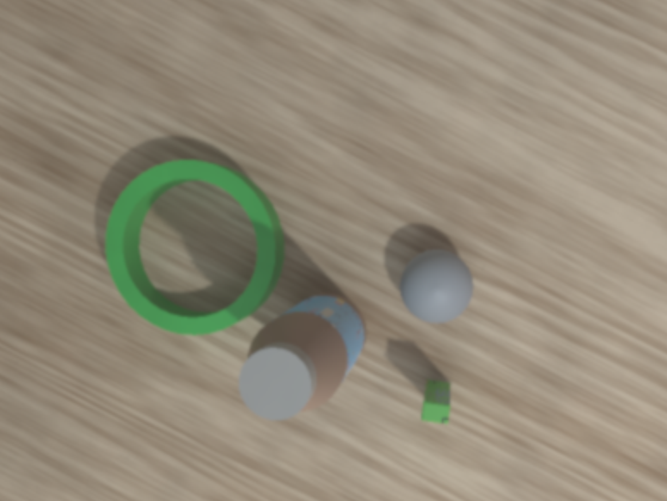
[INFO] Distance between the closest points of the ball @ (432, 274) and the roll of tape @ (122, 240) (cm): 7 centimetres
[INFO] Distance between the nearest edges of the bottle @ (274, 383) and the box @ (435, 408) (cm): 4 centimetres
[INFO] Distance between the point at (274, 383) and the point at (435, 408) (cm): 11 centimetres
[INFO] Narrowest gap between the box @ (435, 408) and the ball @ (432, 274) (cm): 4 centimetres
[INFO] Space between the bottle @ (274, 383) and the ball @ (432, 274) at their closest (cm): 3 centimetres
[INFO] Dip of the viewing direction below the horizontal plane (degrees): 81 degrees
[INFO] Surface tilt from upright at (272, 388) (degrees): 90 degrees
